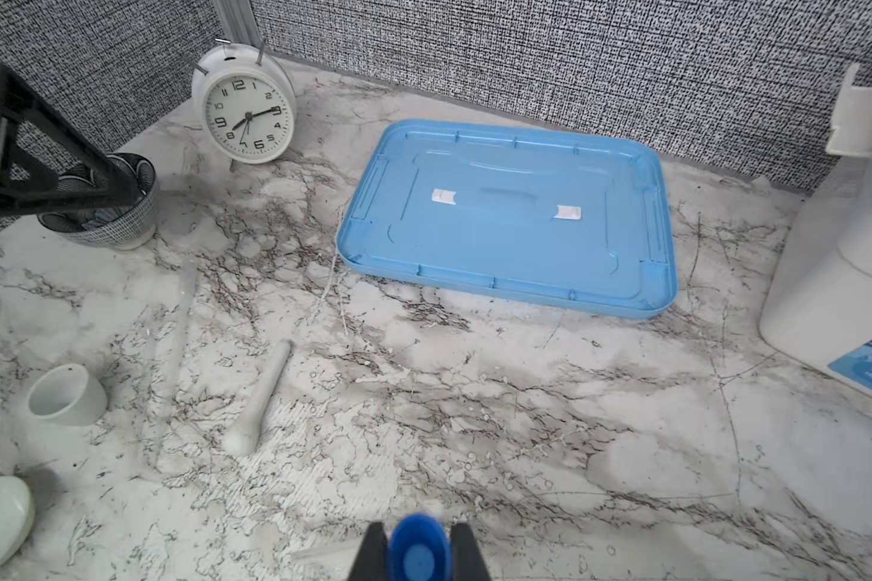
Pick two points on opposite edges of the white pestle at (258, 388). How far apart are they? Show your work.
Real span ≈ 9.1 cm
Edges: (234, 456), (272, 351)
Apparent span = √((272 − 234)² + (456 − 351)²) = 112 px
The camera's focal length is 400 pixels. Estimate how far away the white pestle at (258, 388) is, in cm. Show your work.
Distance = focal length × real span ÷ apparent span = 400 × 9.1 ÷ 112 = 32.5 cm
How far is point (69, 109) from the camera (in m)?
0.548
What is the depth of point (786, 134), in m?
0.449
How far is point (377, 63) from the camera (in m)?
0.643
